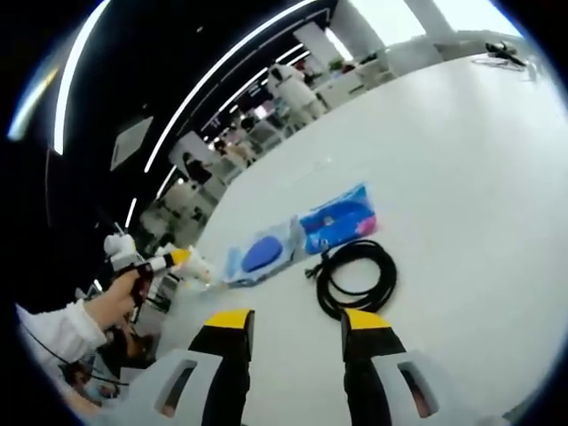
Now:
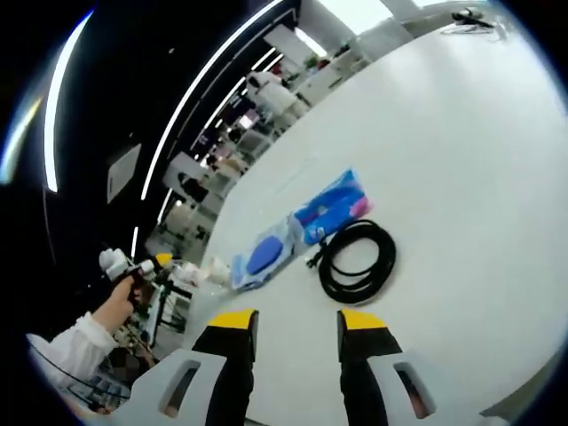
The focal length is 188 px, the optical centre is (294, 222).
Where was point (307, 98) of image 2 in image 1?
[326, 99]
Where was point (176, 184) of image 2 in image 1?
[180, 162]
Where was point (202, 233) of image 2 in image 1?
[199, 215]
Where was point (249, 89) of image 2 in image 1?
[270, 80]
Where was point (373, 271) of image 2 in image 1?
[371, 293]
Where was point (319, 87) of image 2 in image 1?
[339, 90]
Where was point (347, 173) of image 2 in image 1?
[360, 188]
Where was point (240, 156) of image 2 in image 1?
[250, 145]
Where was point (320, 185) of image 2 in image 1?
[329, 194]
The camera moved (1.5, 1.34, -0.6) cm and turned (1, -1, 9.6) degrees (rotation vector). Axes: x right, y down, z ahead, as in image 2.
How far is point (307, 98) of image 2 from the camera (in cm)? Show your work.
Match in image 1: (326, 99)
Lens distortion: too large to triangulate
Depth by eye ≈ 257.4 cm
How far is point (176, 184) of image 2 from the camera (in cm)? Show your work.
Match in image 1: (180, 162)
Lens distortion: too large to triangulate
Depth by eye ≈ 465.7 cm
